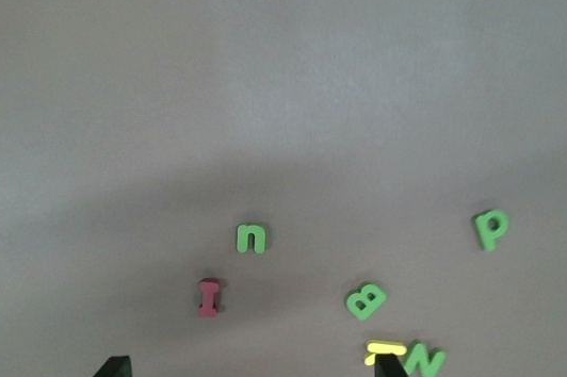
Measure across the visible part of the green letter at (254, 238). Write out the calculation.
Actual size ≈ 2.3 cm
Edges: (237, 238), (265, 238)
Size in pixels = 265 - 237 = 28 px
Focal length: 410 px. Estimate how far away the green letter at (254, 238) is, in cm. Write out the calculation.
Distance from the camera = focal length · actual size / size in pixels = 410 · 2.3 / 28 = 33.7 cm
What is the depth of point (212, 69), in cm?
30.7
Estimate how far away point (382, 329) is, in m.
0.345
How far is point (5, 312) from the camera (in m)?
0.345
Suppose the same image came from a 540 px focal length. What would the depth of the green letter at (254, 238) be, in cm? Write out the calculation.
Distance from the camera = focal length · actual size / size in pixels = 540 · 2.3 / 28 = 44.4 cm
